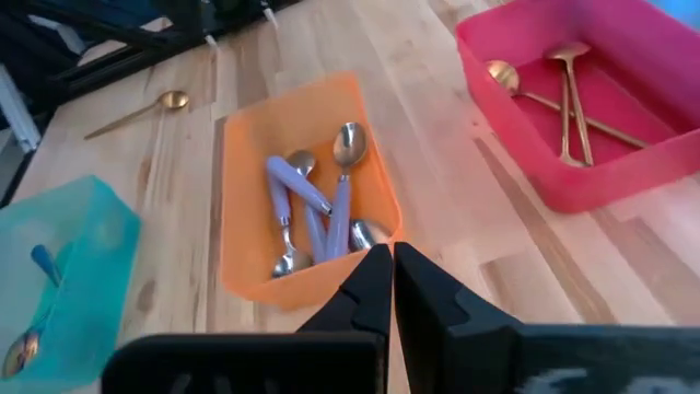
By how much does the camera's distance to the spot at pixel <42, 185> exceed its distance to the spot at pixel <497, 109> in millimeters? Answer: 205 mm
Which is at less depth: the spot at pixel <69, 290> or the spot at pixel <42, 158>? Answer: the spot at pixel <69, 290>
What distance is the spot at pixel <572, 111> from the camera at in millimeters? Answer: 300 mm
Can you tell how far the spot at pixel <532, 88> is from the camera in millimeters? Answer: 330 mm
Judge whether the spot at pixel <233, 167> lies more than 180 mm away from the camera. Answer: yep
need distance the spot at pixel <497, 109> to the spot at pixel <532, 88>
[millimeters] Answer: 77 mm
